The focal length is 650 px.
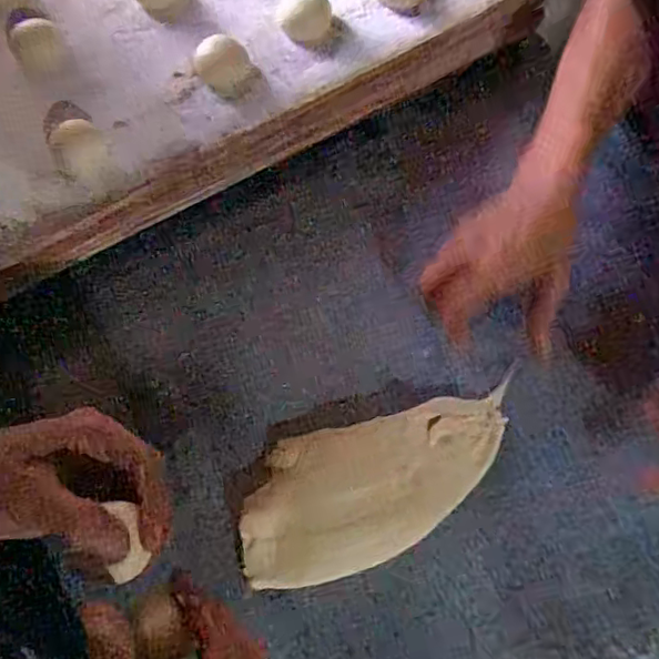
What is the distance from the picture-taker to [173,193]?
51.2 centimetres

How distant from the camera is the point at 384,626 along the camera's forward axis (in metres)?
0.468

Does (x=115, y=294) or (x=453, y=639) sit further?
(x=115, y=294)

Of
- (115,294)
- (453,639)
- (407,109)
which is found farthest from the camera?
(407,109)

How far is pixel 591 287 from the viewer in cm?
55.0

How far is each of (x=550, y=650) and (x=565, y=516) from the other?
0.293 ft

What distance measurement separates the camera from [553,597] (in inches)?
18.89

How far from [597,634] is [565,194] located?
32.6 centimetres

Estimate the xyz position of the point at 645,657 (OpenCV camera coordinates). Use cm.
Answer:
(20.8, 21.8, 47.3)

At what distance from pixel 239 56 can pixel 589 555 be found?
1.536ft

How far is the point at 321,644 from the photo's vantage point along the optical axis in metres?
0.460

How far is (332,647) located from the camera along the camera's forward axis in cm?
46.0

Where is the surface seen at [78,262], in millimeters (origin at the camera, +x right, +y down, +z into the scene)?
(-203, -55, 505)

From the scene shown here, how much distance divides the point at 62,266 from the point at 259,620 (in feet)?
0.992

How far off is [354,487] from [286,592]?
0.089 meters

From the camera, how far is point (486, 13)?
1.982ft

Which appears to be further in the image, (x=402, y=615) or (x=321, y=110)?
(x=321, y=110)

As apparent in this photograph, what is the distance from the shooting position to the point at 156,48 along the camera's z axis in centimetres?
54.9

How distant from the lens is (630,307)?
552 millimetres

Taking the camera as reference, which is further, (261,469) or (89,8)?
(89,8)

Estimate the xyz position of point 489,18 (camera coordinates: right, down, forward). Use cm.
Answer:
(14.5, -29.0, 60.7)

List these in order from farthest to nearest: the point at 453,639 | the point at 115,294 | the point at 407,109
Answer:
the point at 407,109, the point at 115,294, the point at 453,639

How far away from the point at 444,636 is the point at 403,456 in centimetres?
12.2
